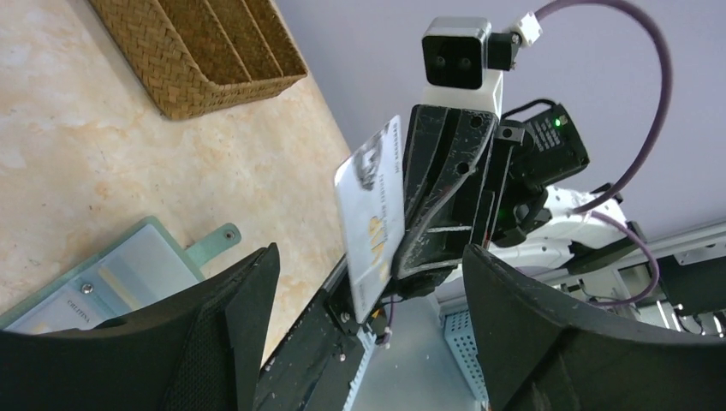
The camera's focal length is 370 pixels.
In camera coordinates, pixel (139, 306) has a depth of 270 mm.
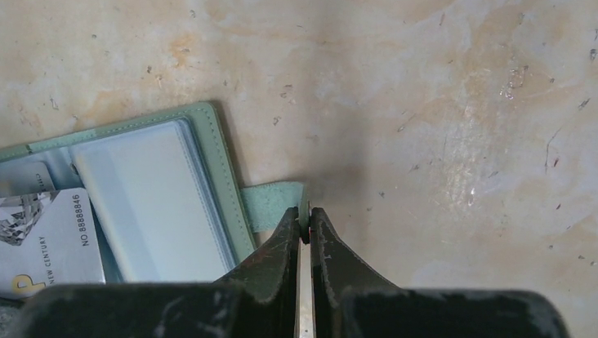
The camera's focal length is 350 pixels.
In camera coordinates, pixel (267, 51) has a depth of 144 mm.
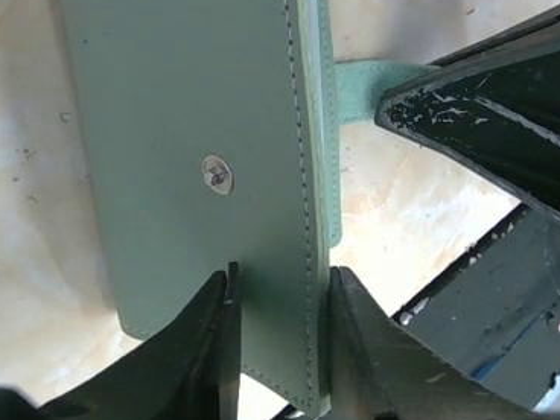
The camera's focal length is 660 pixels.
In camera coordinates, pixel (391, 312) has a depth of 273 mm.
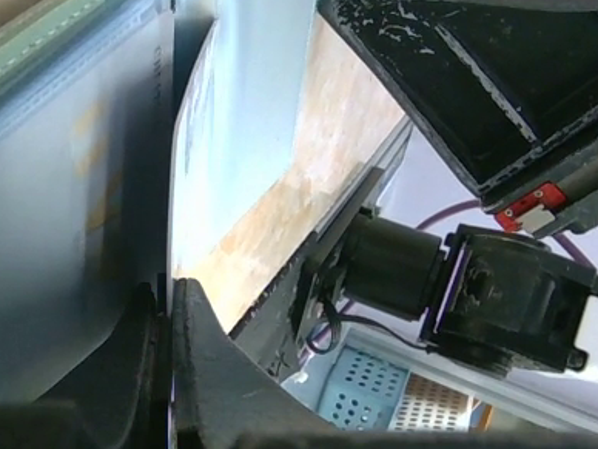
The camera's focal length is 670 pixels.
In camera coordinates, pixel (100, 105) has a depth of 103 mm.
